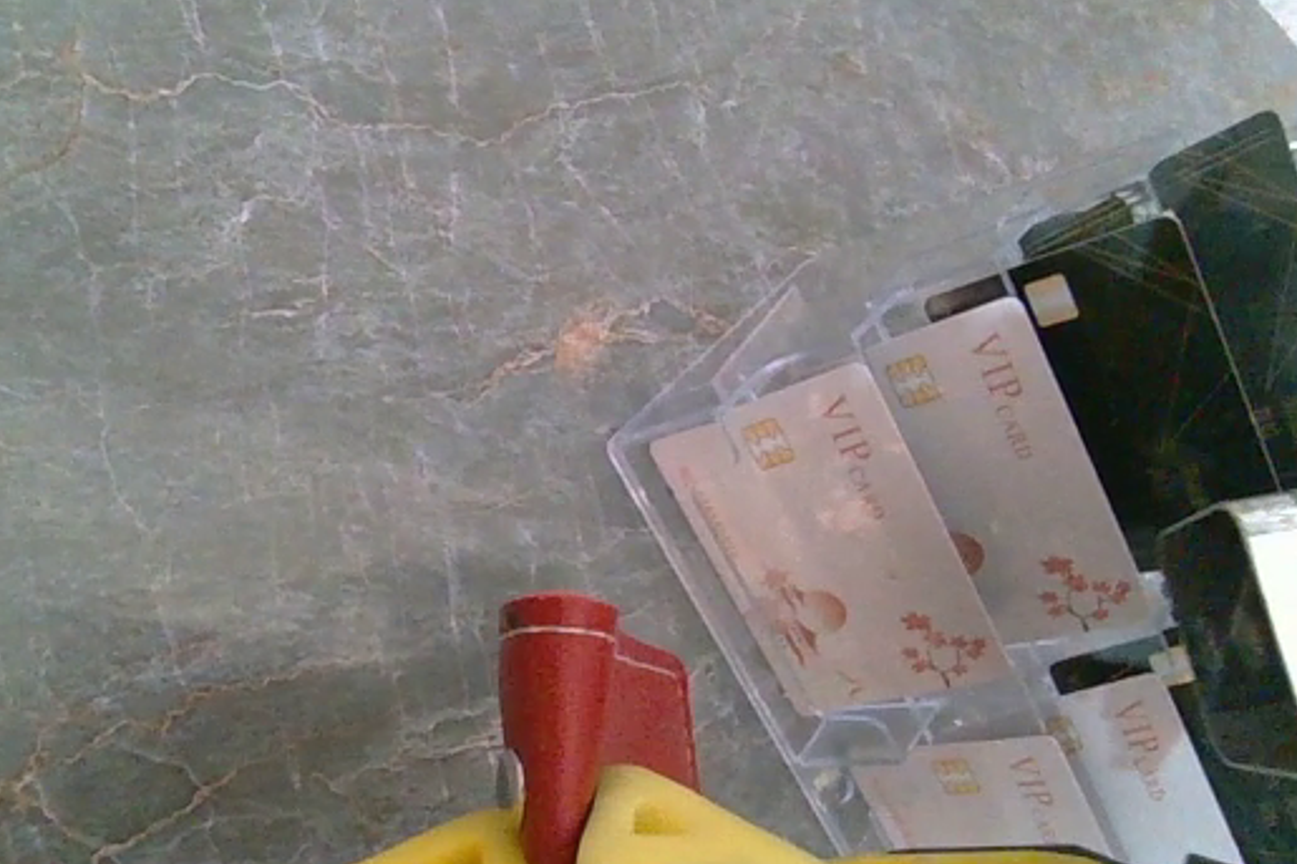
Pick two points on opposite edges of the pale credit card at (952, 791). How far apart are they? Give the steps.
True size ≈ 5.4 cm
Endpoints: (859, 789), (1083, 794)
Apparent size = √((1083 − 859)² + (794 − 789)²) = 224 px
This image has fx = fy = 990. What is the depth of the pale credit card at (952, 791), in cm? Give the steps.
Distance from the camera = focal length × true size / apparent size = 990 × 5.4 / 224 = 23.9 cm
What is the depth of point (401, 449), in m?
0.200
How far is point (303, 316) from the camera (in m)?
0.191
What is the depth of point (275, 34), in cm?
19.5
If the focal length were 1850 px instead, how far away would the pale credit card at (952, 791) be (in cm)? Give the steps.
Distance from the camera = focal length × true size / apparent size = 1850 × 5.4 / 224 = 44.6 cm
